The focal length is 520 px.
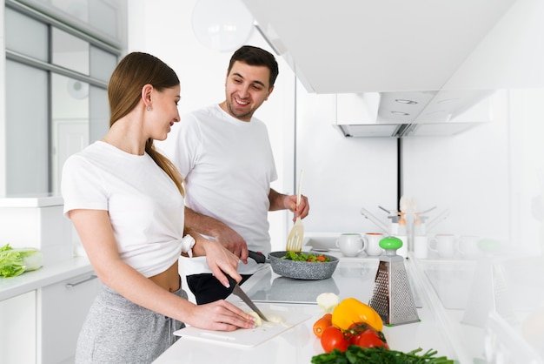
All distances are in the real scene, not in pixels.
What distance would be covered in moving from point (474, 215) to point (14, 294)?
181 cm

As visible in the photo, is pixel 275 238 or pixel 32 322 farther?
pixel 275 238

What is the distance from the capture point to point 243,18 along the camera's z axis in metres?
3.98

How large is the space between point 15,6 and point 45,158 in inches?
46.4

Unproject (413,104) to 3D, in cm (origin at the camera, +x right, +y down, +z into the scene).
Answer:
(49, -27, 180)

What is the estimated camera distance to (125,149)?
4.43ft

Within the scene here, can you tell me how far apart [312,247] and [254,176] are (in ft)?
2.78

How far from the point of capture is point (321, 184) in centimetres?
325

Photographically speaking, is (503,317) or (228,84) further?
(228,84)

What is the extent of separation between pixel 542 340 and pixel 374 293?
81cm

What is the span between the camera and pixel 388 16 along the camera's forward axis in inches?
31.9

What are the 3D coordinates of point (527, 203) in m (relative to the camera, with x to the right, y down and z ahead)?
(0.27, 0.02, 0.55)

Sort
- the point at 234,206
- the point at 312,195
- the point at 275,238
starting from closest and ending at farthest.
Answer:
the point at 234,206 → the point at 312,195 → the point at 275,238

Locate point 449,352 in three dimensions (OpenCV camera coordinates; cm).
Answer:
(34, 33, 100)

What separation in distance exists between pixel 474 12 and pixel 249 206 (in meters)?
1.41

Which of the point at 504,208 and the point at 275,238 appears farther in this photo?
the point at 275,238

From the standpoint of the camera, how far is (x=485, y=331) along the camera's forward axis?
0.67 metres

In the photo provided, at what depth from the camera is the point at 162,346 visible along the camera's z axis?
52.4 inches

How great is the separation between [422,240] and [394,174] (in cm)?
128

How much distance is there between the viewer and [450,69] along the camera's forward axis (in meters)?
1.21

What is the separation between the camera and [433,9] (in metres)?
0.77

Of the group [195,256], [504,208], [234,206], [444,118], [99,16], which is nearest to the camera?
[504,208]

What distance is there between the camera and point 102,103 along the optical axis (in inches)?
198
